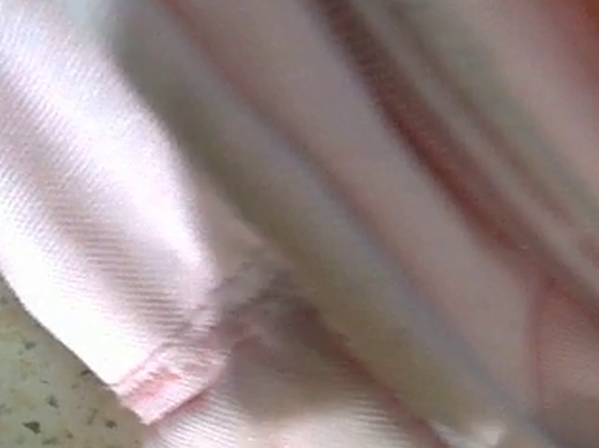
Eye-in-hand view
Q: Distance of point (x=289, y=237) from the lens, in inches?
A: 4 in.
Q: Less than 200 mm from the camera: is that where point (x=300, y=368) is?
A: Yes.
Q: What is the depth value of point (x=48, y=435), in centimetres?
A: 12 cm.
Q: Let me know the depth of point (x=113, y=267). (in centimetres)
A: 10 cm.
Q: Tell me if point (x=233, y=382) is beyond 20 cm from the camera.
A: No.
